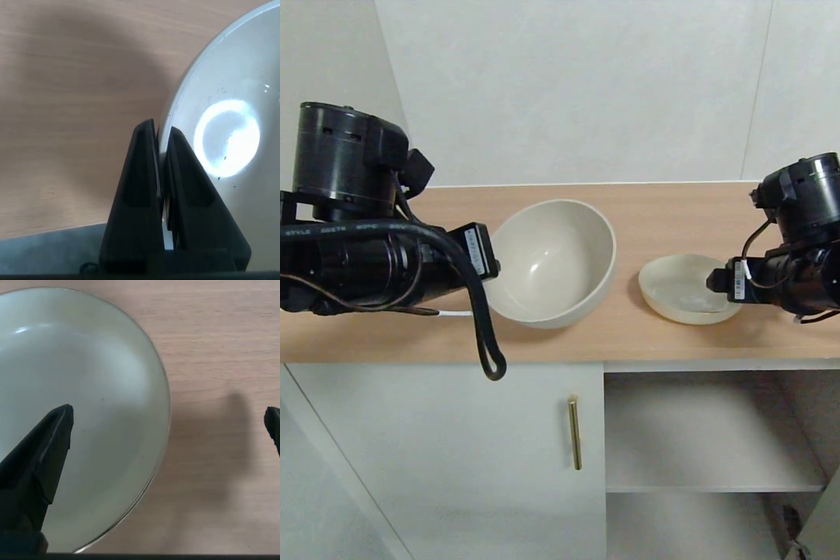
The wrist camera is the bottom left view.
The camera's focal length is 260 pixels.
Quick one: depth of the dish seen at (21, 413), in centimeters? Maybe 15.0 centimeters.
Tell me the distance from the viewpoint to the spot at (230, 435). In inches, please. Roughly 5.4 inches.
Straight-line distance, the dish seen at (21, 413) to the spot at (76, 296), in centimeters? Roughly 7.8 centimeters.
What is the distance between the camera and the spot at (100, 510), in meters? The depth is 0.128 meters.
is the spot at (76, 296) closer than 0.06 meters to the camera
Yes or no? No
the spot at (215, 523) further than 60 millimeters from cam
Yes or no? Yes
